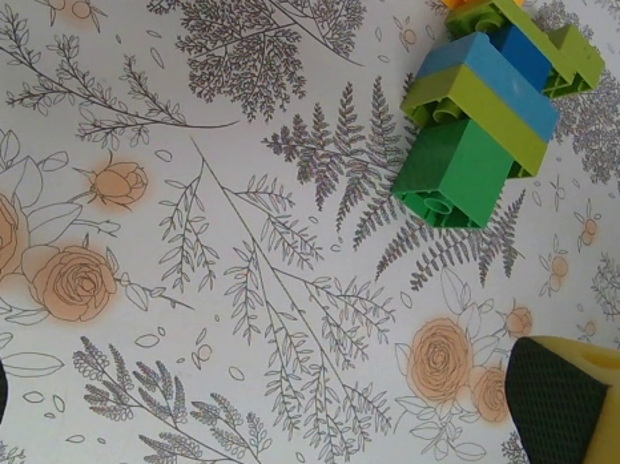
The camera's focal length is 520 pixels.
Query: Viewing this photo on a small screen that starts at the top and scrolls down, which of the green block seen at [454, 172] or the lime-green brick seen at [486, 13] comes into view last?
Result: The green block
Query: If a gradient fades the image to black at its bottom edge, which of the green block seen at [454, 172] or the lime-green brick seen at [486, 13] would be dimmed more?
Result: The green block
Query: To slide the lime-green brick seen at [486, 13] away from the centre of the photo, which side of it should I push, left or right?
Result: Left
